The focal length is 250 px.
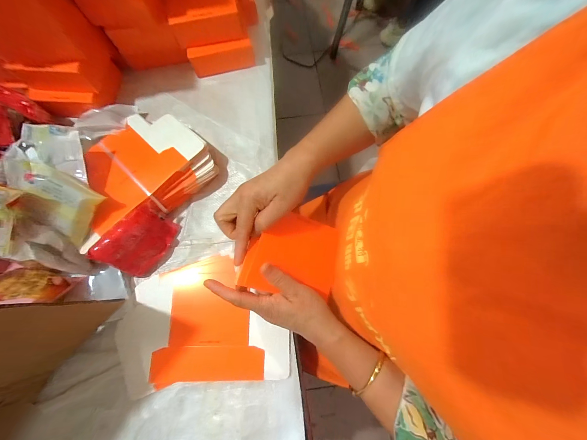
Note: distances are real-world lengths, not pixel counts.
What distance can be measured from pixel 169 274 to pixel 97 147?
0.251m

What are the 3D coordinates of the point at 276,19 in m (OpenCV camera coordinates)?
(-0.092, -1.058, 1.303)

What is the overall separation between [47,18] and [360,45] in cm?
137.4

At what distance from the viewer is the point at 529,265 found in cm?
12.0

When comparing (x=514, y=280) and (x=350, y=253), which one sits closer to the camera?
(x=514, y=280)

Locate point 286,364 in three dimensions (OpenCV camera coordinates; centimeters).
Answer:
(-1.0, 22.4, 38.1)

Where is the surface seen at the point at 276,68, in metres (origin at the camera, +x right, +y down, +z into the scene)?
(-0.084, -0.757, 1.231)

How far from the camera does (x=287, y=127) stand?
119.3 cm

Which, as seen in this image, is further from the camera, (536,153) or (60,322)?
(60,322)

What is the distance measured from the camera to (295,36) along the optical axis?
1.332 metres

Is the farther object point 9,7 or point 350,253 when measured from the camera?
point 9,7

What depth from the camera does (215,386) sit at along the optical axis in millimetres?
378

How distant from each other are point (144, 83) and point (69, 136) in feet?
0.735

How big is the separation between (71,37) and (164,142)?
0.203 metres

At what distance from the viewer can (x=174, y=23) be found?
0.433 m

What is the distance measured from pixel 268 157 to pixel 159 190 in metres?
0.200

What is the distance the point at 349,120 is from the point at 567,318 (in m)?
0.278

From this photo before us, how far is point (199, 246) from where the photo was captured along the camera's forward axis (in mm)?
427

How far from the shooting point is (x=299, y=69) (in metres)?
1.251

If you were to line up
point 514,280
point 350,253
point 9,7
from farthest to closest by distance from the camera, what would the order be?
point 9,7, point 350,253, point 514,280

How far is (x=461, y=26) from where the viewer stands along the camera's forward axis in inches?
8.05

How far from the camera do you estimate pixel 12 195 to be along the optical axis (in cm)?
31.2

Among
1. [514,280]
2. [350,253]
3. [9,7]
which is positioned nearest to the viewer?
[514,280]
